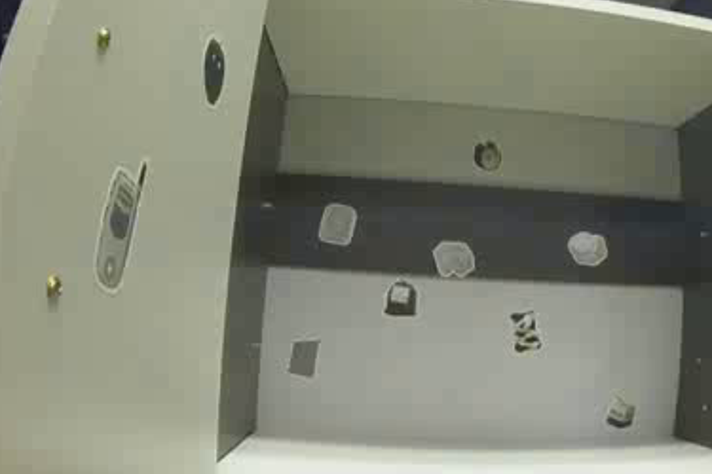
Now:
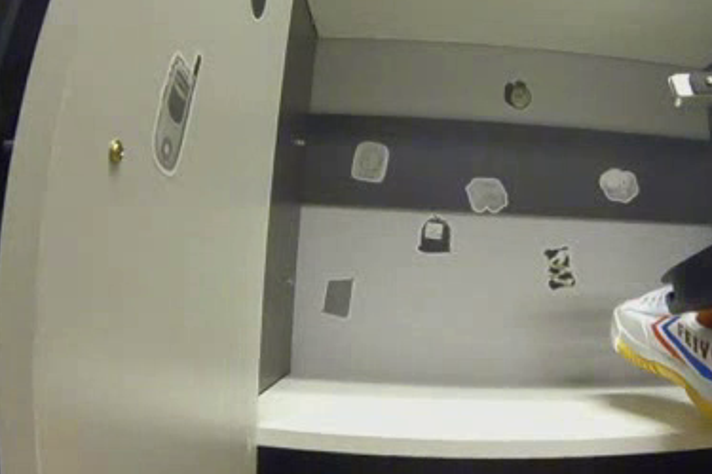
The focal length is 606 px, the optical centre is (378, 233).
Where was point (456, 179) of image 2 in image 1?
[424, 242]
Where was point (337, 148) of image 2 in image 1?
[305, 210]
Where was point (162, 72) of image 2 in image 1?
[102, 194]
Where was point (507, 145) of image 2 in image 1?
[477, 207]
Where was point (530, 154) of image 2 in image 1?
[499, 217]
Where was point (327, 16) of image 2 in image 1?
[297, 72]
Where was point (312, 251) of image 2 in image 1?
[278, 312]
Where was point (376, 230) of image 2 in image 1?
[343, 292]
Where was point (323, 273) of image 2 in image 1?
[289, 335]
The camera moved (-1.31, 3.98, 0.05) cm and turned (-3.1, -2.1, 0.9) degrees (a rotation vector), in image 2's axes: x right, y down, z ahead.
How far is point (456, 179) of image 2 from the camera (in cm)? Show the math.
Same point in image 1: (424, 242)
Lens distortion: too large to triangulate
Depth by eye ~ 64.9 cm
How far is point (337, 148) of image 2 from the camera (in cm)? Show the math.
Same point in image 1: (305, 210)
Lens distortion: too large to triangulate
Depth by eye ~ 65.3 cm
